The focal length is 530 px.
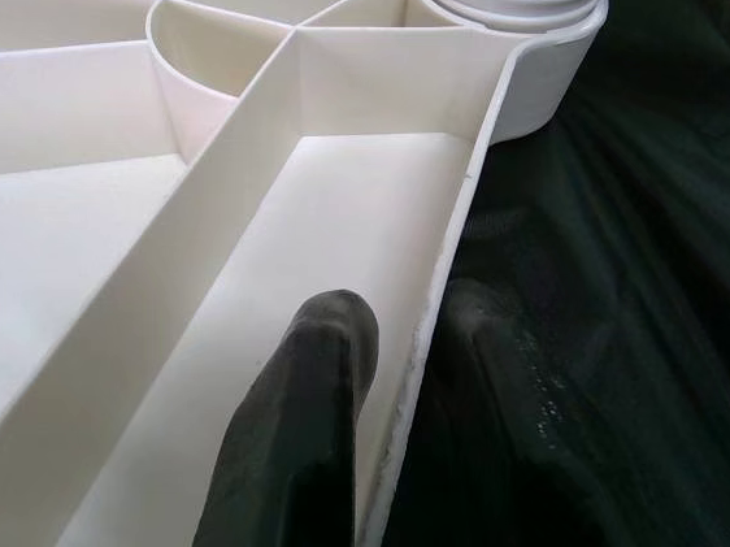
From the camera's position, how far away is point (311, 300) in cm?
8.6

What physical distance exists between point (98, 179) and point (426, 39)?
4.88 inches

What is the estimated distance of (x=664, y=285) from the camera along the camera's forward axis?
0.514 feet

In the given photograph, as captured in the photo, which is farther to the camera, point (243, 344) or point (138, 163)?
point (138, 163)

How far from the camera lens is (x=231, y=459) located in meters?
0.063

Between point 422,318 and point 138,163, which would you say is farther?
point 138,163

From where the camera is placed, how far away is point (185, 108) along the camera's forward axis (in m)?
0.172

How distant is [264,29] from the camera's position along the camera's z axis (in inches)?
7.10

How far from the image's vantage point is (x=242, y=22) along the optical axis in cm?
18.1

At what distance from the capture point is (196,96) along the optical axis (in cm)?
16.6

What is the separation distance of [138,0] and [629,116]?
0.631ft

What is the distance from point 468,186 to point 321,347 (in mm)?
71

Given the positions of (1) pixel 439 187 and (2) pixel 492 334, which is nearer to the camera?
(2) pixel 492 334

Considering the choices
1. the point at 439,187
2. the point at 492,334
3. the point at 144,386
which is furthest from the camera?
the point at 439,187

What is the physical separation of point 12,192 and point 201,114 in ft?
0.249

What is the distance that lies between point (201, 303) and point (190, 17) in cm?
10.3

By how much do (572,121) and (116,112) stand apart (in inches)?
6.67

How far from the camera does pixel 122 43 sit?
16.6 cm

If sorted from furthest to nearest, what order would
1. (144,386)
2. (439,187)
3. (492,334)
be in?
(439,187)
(144,386)
(492,334)

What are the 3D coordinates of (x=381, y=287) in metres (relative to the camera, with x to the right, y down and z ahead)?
(0.005, 0.004, 0.152)

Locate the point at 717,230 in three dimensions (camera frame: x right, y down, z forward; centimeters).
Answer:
(11.0, -1.3, 16.6)

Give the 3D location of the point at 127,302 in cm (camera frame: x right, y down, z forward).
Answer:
(-5.2, 0.6, 11.6)

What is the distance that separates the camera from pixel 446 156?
0.186m
